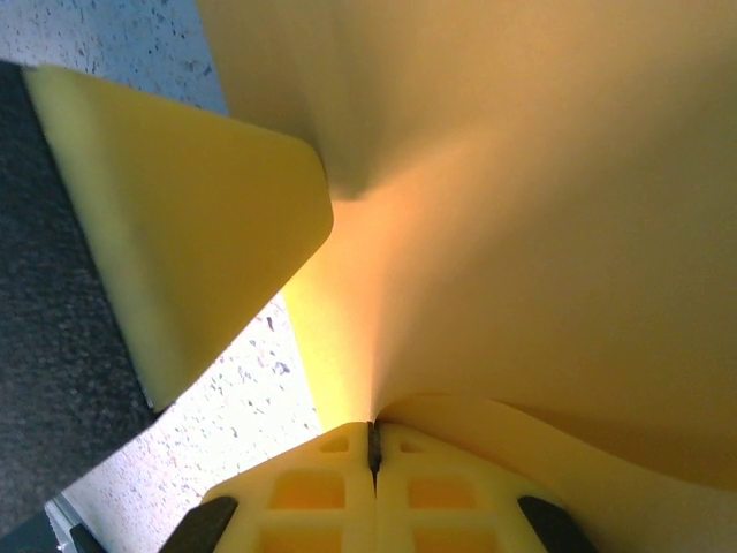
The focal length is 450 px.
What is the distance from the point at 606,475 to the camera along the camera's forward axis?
0.208ft

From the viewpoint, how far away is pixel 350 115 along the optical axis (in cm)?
7.5

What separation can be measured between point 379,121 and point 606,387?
0.051 m

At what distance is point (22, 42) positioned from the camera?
16.3 centimetres

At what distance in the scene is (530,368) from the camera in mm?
67

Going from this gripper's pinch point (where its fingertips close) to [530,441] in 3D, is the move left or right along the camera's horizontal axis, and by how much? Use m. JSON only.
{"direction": "right", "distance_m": 0.024}

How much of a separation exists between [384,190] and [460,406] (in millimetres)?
39

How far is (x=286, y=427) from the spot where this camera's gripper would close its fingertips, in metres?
0.036

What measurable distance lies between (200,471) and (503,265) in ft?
0.511

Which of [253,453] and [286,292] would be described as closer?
[286,292]

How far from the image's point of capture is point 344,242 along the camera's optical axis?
0.085m

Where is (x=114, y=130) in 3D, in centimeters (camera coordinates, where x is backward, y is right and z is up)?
(-4.1, -2.4, 1.4)

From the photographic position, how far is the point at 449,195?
2.66 inches

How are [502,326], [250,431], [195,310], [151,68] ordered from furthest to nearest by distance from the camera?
[250,431] → [151,68] → [502,326] → [195,310]

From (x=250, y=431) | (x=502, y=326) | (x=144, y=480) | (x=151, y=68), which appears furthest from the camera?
(x=144, y=480)

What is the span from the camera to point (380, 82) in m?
0.070

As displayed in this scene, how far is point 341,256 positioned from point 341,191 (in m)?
0.012

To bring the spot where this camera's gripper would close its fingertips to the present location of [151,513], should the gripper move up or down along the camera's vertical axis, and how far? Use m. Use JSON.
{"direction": "down", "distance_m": 0.091}

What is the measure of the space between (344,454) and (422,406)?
0.68 inches

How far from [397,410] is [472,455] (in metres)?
0.018

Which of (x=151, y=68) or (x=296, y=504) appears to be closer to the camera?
(x=296, y=504)

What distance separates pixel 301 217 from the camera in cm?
6.7

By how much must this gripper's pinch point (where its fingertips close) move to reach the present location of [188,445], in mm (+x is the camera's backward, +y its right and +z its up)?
(-80, -72, -29)

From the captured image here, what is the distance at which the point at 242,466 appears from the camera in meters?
0.146

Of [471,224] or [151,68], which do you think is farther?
[151,68]

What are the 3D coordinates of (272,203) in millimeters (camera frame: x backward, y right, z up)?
(-61, -13, 10)

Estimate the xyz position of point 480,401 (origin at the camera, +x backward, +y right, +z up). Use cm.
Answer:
(-7.5, 1.8, -2.0)
